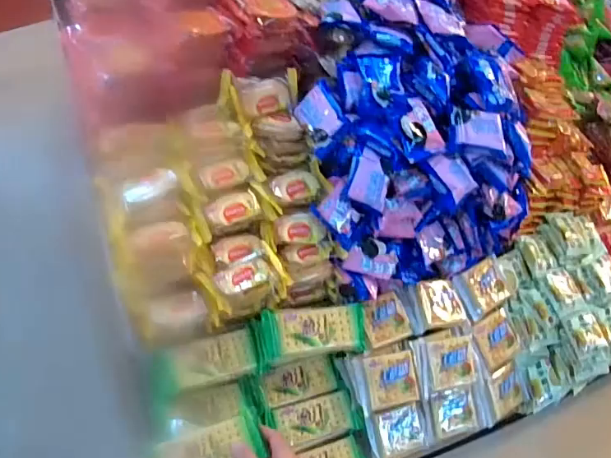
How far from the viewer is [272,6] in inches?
24.00

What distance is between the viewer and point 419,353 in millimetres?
708

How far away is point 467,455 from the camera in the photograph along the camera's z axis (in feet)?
4.698

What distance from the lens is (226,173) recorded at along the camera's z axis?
606mm

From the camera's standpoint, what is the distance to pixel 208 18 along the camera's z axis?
0.598 metres

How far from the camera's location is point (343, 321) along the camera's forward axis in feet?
2.173

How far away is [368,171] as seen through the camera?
2.063 feet

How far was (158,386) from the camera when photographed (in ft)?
2.077
